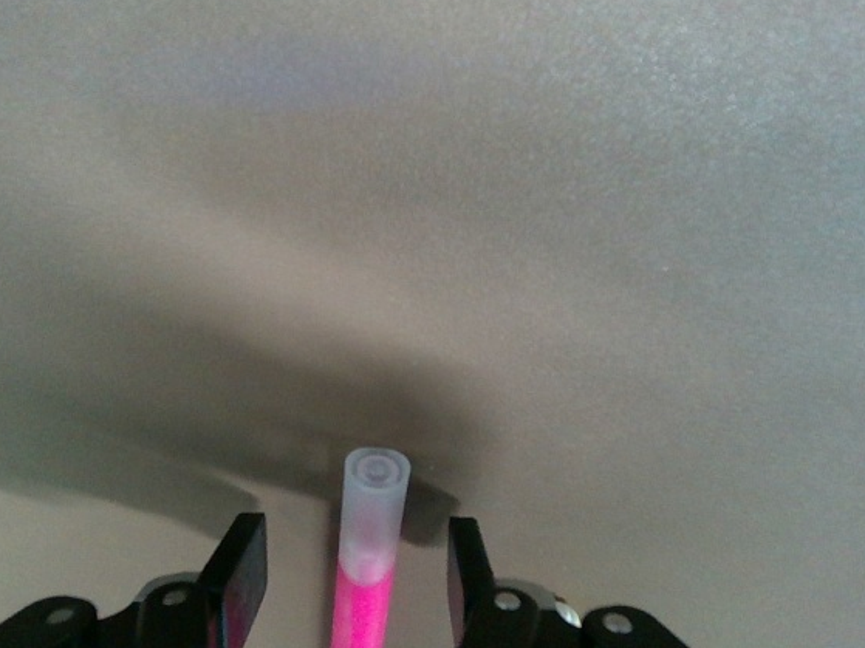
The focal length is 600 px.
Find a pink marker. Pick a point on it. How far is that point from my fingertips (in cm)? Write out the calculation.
Where the fingertips would meet: pixel (355, 571), depth ≈ 16.4 cm
Pink marker: pixel (376, 474), depth ≈ 14.4 cm
Ahead = object depth - fingertip depth = 14.4 - 16.4 = -2.0 cm
Right of the fingertips ≈ 0.7 cm
Down from the fingertips ≈ -3.1 cm
Distance = sqrt(ahead^2 + right^2 + down^2) = sqrt((-2.0)^2 + 0.7^2 + (-3.1)^2) = 3.8 cm
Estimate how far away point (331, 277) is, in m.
0.122
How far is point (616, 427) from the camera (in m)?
0.142
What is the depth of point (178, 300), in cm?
12.6
